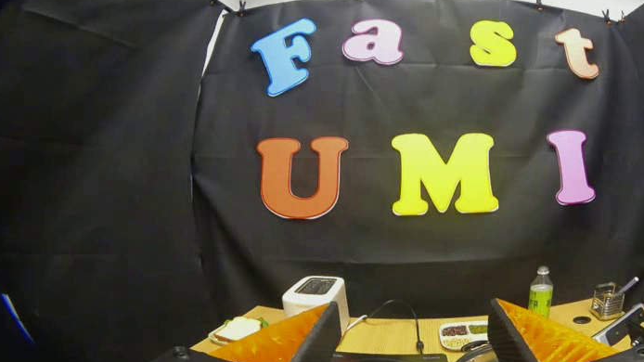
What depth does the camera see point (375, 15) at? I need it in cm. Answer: Roughly 101.4 cm.
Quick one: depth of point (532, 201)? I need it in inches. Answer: Estimated at 29.8 in.
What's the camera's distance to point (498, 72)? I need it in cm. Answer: It's 84.3 cm away.
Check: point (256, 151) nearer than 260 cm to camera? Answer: Yep.
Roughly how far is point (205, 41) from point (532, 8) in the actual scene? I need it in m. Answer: Around 1.417 m, point to point.
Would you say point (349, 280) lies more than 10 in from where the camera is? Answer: Yep.
